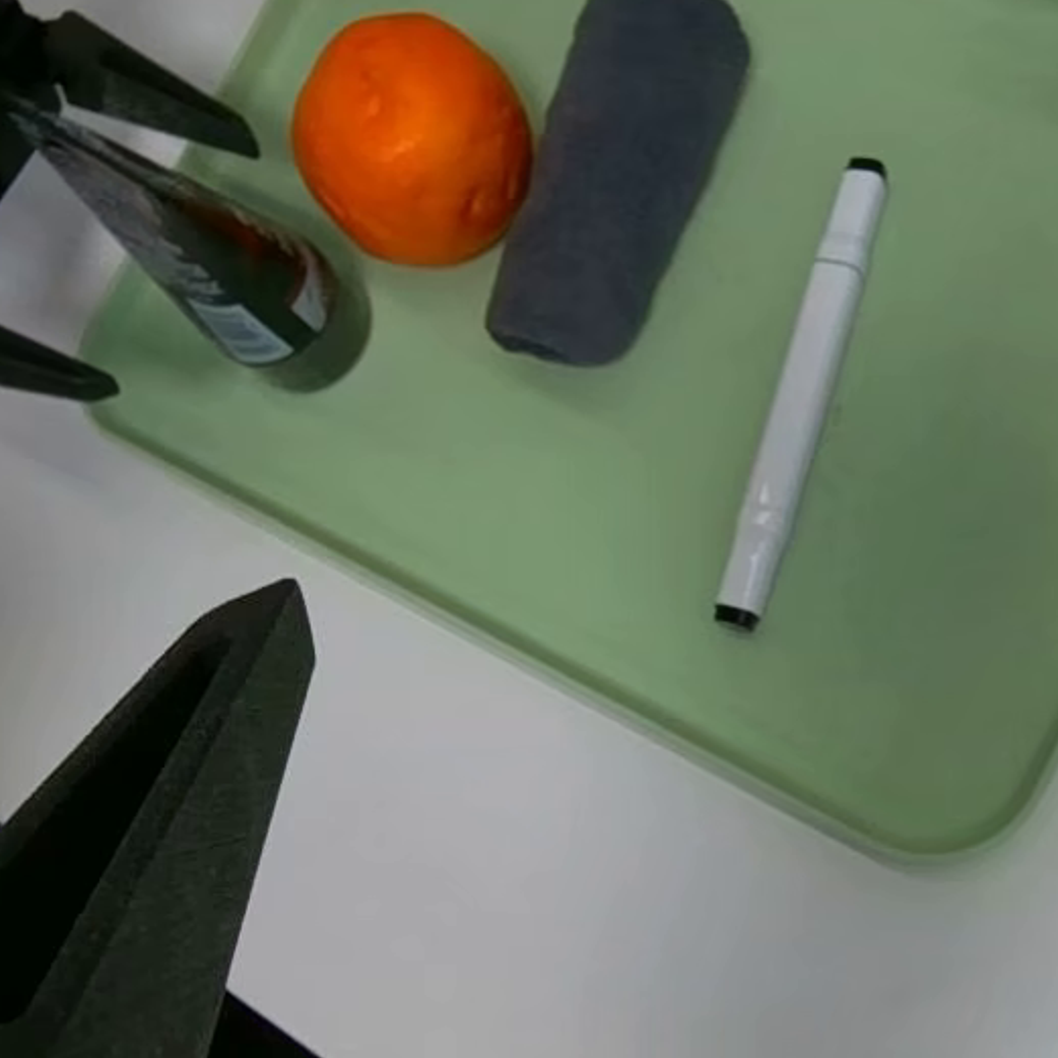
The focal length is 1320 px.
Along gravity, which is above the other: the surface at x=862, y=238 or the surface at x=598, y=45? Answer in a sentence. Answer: It's the surface at x=598, y=45.
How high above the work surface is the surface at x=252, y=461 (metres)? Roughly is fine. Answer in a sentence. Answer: It's 0.00 metres up.
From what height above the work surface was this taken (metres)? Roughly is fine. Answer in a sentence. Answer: It's 0.39 metres up.
